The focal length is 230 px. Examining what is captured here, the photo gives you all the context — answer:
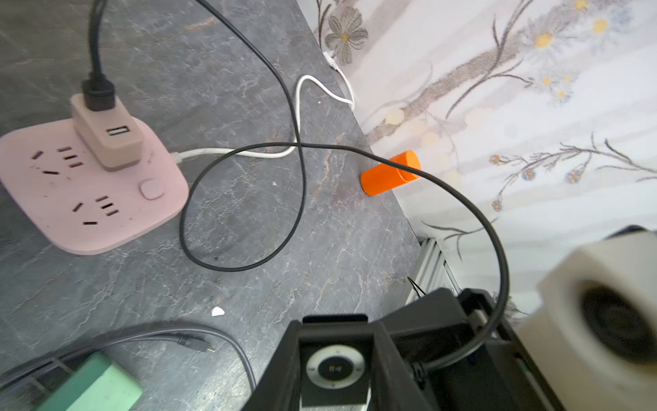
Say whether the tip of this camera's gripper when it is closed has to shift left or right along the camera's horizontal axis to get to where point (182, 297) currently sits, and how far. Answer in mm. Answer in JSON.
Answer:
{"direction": "left", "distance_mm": 150}

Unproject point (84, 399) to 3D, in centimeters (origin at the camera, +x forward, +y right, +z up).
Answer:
(15.5, -16.9, -12.4)

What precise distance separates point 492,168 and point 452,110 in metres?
0.150

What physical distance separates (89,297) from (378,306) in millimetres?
383

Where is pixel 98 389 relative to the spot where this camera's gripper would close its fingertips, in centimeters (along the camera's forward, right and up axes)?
(6.5, -16.5, -7.2)

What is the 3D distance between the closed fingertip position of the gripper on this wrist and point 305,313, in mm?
244

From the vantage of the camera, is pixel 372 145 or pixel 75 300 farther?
pixel 372 145

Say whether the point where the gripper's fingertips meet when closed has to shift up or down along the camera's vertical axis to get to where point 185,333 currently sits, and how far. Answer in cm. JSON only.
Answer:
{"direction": "down", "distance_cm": 6.8}

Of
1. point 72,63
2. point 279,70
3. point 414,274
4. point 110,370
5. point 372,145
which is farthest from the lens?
point 372,145

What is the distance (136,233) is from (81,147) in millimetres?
74

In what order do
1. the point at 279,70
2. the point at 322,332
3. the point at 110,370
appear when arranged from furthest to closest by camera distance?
the point at 279,70, the point at 110,370, the point at 322,332

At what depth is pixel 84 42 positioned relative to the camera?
22.4 cm

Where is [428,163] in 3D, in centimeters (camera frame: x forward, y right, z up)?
(57.8, 23.9, 9.4)

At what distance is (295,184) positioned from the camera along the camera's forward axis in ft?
1.188

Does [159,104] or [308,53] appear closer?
[159,104]

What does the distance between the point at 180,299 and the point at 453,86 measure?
57.5cm

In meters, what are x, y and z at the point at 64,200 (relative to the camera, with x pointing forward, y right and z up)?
(0.169, -0.199, 0.001)

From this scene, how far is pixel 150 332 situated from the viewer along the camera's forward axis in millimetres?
199

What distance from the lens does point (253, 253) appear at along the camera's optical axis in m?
0.288

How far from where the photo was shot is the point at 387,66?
0.533 metres

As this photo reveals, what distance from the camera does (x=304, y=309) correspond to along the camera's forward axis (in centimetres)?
31.7

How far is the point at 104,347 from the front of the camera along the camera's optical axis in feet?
0.600

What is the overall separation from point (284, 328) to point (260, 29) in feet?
1.468

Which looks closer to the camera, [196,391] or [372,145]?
[196,391]

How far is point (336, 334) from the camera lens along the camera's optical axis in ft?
0.257

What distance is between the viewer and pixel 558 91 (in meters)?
0.405

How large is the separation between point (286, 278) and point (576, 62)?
1.854ft
